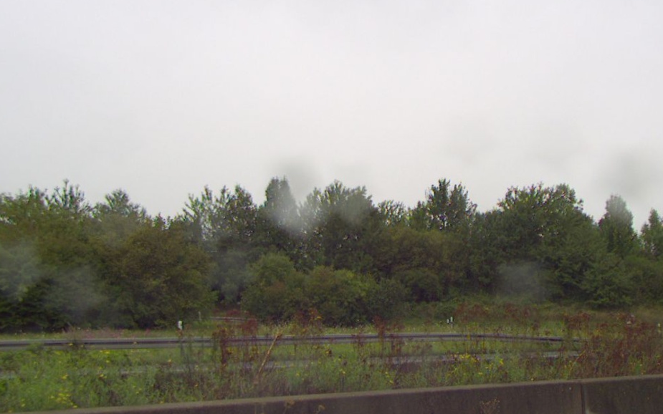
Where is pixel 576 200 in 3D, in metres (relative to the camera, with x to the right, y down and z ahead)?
(23.35, -0.48, 68.19)

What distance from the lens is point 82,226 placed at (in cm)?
3578

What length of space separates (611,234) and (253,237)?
3292 cm

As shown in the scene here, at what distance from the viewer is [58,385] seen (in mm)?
4184

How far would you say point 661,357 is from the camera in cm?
638

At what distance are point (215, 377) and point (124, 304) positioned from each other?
102ft

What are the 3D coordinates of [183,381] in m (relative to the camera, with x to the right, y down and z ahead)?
(-1.15, 1.29, 5.32)

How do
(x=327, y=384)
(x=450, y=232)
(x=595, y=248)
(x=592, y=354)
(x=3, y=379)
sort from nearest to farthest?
(x=3, y=379)
(x=327, y=384)
(x=592, y=354)
(x=595, y=248)
(x=450, y=232)

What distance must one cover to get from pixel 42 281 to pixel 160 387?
29.3 m

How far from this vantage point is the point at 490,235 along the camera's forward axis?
6265 cm

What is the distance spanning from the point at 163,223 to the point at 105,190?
37771 mm

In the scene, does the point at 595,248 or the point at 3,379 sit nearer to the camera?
the point at 3,379

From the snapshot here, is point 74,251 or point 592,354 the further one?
point 74,251

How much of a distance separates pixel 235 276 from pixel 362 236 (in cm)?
1204

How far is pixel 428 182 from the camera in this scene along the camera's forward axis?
74063mm

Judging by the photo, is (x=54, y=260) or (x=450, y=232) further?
(x=450, y=232)

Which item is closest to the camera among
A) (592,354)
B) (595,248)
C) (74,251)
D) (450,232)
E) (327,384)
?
(327,384)

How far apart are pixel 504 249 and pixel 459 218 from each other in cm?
488

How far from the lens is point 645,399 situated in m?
5.71

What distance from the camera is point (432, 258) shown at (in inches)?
2440

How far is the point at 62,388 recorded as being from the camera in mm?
4228

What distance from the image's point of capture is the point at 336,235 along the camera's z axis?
208ft

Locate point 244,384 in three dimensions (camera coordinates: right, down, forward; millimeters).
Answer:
(-581, 1137, 4596)
